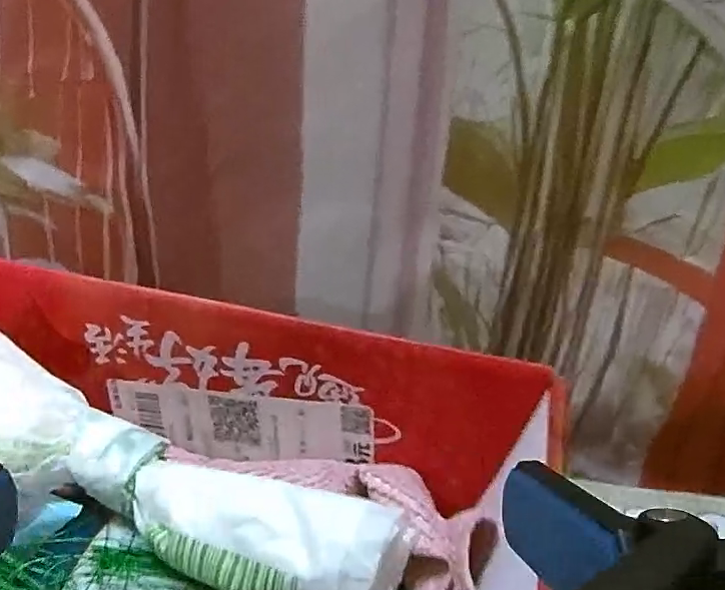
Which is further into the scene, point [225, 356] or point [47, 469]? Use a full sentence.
From the camera's viewpoint, the farther of point [225, 356] and point [47, 469] is point [225, 356].
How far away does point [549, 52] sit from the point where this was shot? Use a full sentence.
The distance between the lens and point [549, 52] is 41.1 centimetres.
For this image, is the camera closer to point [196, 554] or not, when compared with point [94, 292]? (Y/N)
Y
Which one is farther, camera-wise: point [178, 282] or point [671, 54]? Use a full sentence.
When point [178, 282] and point [671, 54] are compared by camera distance, the farther is point [178, 282].
